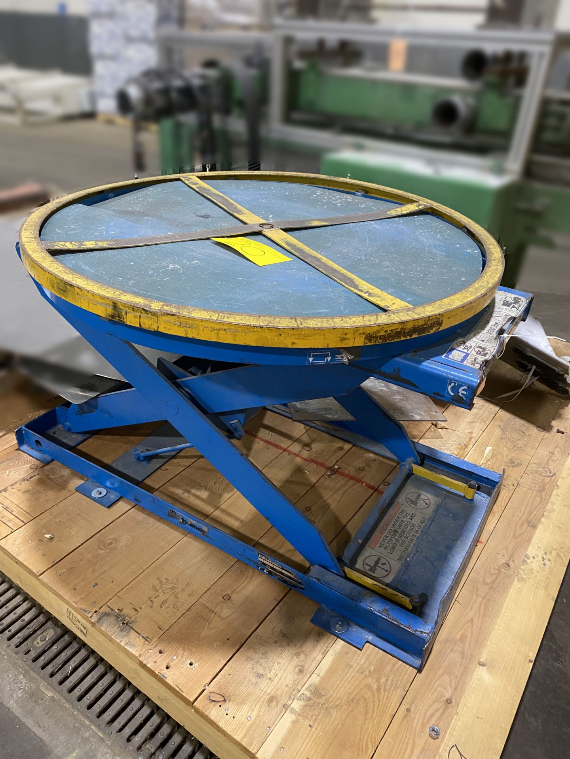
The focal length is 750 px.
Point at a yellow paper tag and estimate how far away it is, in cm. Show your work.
Pixel: (254, 250)
Endpoints: (212, 237), (289, 260)
Size in pixels = sqrt((289 - 212)**2 + (260 - 237)**2) = 80 px
Real size ~ 18.3 cm
Distance = focal length * real size / size in pixels = 750 * 18.3 / 80 = 171.6 cm
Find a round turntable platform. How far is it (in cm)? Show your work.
Pixel: (302, 259)
Endpoints: (20, 244), (499, 271)
Size in pixels = sqrt((499 - 20)**2 + (271 - 244)**2) = 480 px
Real size ~ 106.9 cm
Distance = focal length * real size / size in pixels = 750 * 106.9 / 480 = 167.0 cm
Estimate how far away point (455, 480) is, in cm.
204.0
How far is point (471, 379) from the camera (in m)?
1.441
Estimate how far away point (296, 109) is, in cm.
95.5
